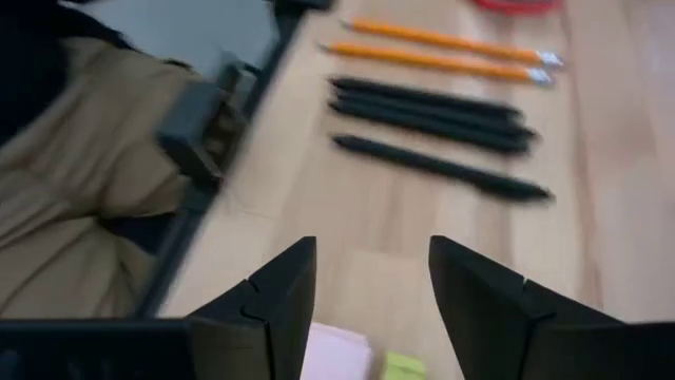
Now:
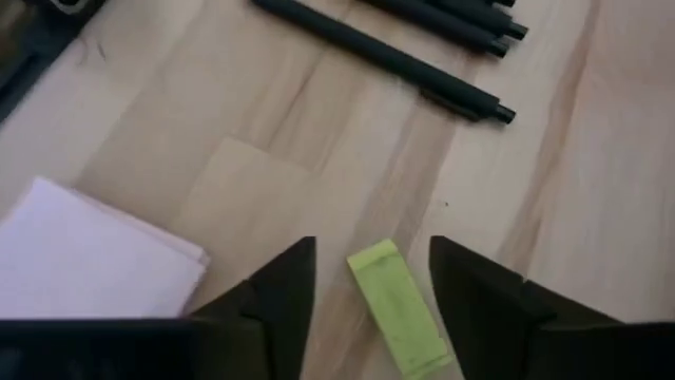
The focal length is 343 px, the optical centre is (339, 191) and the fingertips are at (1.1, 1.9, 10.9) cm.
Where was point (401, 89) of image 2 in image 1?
[463, 188]
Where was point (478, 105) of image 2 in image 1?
[521, 190]
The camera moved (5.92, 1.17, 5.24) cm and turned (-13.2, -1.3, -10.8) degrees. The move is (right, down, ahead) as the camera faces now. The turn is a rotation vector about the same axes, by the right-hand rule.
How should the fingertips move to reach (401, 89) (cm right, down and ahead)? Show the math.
Same point in image 1: (463, 188)
Lens distortion: small
Without the rotation = (463, 188) rotated by (13.2, 1.3, 10.8) degrees = (480, 133)
Parallax in x = 480 - 401 = 79 px
Pixels from centre = 480 - 339 = 141 px
Depth = (focal length * move right - pixels from centre * move ahead) / parallax = (343 * 5.92 - 141 * 5.24) / 79 = (2030.56 - 738.84) / 79 = 1291.72 / 79 = 16.4 cm
Right of the camera = (x - centre x) * depth / focal length = (401 - 339) * 16.4 / 343 = 3.0 cm
Down from the camera = (y - centre y) * depth / focal length = (89 - 191) * 16.4 / 343 = -4.9 cm
From the fingertips = (right, down, depth) - fingertips = (3.0, -4.9, 16.4) - (1.1, 1.9, 10.9) = (1.9, -6.8, 5.5) cm
Would the fingertips close on that exact spot? no
